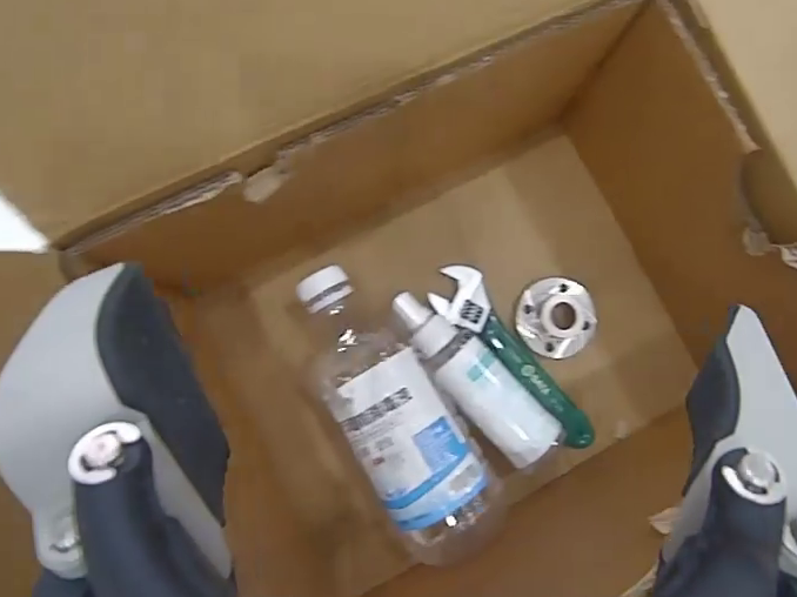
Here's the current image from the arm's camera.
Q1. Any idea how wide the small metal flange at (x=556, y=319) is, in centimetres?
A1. The small metal flange at (x=556, y=319): about 5.7 cm.

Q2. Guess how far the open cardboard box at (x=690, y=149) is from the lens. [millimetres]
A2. Close to 307 mm.

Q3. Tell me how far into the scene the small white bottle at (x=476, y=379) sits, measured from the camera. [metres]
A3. 0.344 m from the camera.

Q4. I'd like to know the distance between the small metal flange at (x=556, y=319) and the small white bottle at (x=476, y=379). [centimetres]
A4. Estimated: 8.1 cm.

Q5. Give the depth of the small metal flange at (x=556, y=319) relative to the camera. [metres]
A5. That's 0.389 m.

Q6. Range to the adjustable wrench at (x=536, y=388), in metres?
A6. 0.378 m from the camera.

